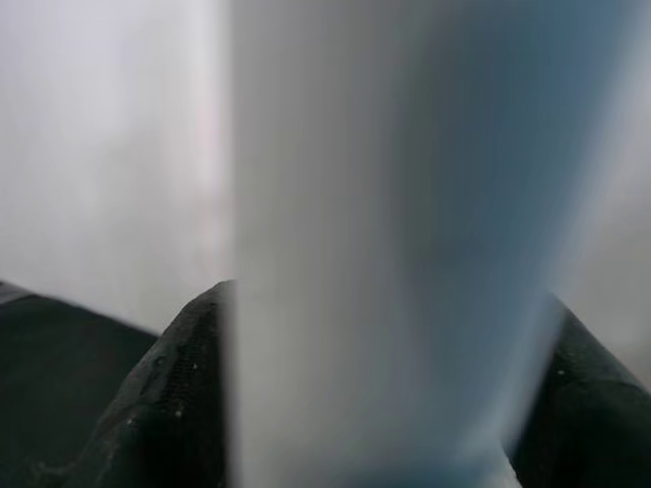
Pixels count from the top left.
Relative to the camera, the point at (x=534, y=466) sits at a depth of three inches.
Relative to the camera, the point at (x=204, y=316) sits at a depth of three inches.
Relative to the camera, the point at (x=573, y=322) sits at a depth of three inches.
